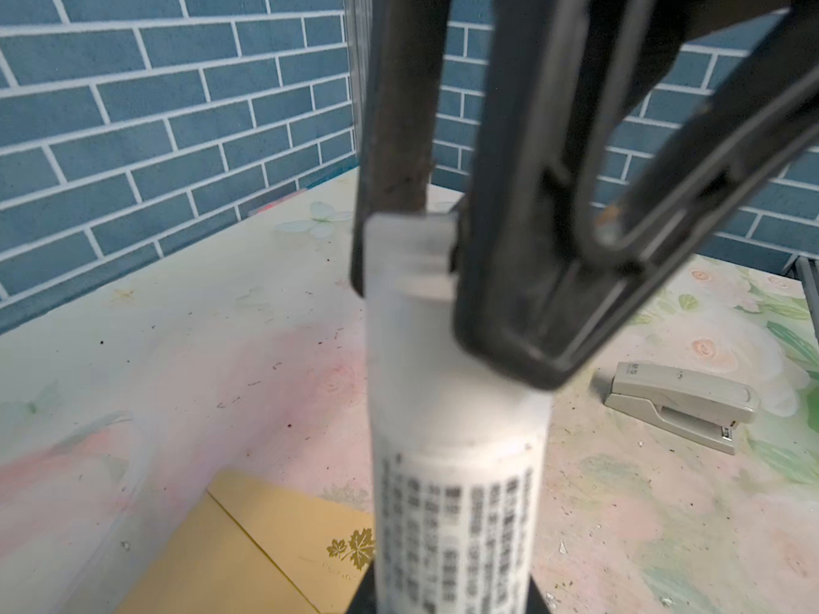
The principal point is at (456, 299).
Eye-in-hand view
Where in 3D space is the mustard-yellow envelope, relative to the camera? Use the camera axes x right, y forward, z up and give the answer in centimetres. (-12.9, 24.7, -13.1)
What are the coordinates, in centimetres, of the grey stapler in a camera-centered frame with axes x right, y forward, z up? (19.1, 32.3, -4.9)
